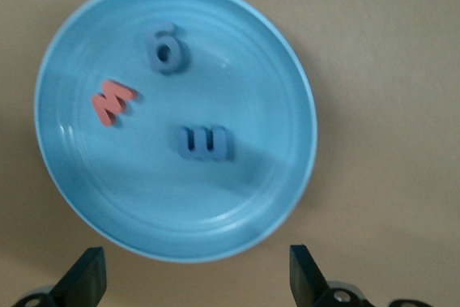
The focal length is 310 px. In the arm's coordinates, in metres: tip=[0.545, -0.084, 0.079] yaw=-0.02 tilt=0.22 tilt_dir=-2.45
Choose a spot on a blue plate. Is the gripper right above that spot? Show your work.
Blue plate: pixel (167, 206)
Where the gripper would land: (220, 188)
Offset right in the picture ≈ -0.043 m
Offset up in the picture ≈ -0.018 m
Picture right, in the arm's axes = (cos(yaw), sin(yaw)) = (cos(-0.02), sin(-0.02)) = (1.000, -0.020)
Picture up, in the arm's axes = (-sin(yaw), cos(yaw)) = (0.020, 1.000)
Move = offset right * picture right + offset up * picture up = -0.043 * (1.000, -0.020) + (-0.018) * (0.020, 1.000) = (-0.043, -0.017) m
Goal = tip + move = (0.545, -0.084) + (-0.043, -0.017) = (0.502, -0.101) m
Length of the move = sqrt((-0.043)^2 + (-0.017)^2) = 0.046 m
Lined up (within 0.02 m)? 0.046 >= 0.02, so no
